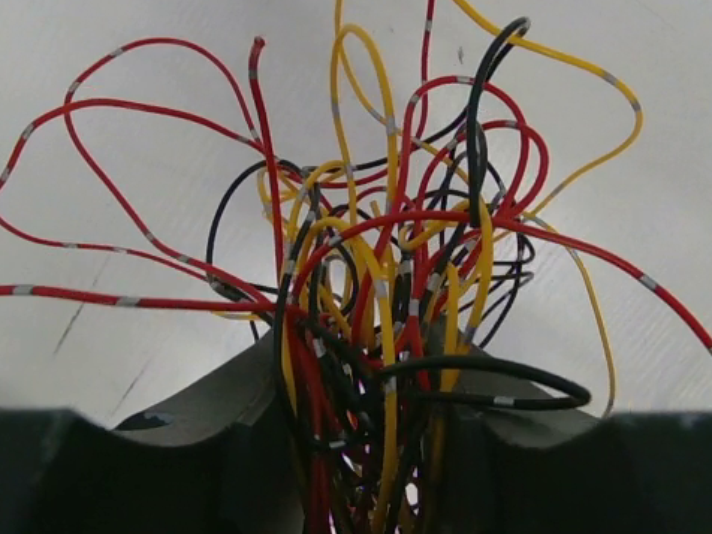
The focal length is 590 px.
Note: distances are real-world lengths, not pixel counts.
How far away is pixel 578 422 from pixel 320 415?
48 mm

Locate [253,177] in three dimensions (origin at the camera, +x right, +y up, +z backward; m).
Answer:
(-0.048, 0.042, -0.273)

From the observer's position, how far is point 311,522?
4.09 inches

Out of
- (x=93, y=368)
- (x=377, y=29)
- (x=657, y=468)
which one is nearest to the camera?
(x=657, y=468)

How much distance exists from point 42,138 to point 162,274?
8.1 cm

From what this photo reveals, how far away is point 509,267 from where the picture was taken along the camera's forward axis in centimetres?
28.8

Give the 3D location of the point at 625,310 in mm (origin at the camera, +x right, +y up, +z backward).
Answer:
(139, -22, -298)

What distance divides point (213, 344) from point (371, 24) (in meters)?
0.171

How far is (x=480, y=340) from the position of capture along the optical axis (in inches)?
11.83

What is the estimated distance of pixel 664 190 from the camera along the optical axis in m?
0.280

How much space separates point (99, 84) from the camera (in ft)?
0.851

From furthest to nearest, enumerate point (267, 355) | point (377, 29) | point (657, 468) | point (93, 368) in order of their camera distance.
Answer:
point (93, 368), point (377, 29), point (267, 355), point (657, 468)

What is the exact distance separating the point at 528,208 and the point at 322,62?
0.119 metres

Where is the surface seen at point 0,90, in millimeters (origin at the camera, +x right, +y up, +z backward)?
(-158, 79, -259)

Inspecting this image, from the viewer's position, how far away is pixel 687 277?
29.3 centimetres

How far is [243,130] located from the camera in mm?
267

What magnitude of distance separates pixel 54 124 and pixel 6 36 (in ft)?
0.135

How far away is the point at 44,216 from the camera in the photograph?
277 mm

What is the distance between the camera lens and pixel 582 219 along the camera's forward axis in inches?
11.14

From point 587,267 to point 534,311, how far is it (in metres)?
0.034

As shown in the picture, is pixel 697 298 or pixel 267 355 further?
pixel 697 298

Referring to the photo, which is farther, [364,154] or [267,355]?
[364,154]

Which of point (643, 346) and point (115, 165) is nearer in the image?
point (115, 165)
